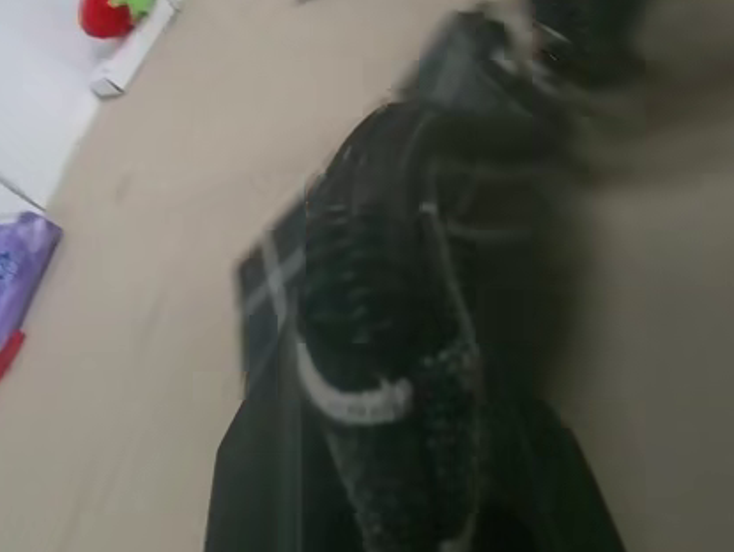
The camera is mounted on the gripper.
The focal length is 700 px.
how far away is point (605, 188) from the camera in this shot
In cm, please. ~14.3 cm
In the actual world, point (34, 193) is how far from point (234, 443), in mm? ~685 mm
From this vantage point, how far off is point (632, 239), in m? ~0.140 m
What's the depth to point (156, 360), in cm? ~28.8 cm
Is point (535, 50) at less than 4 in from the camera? no
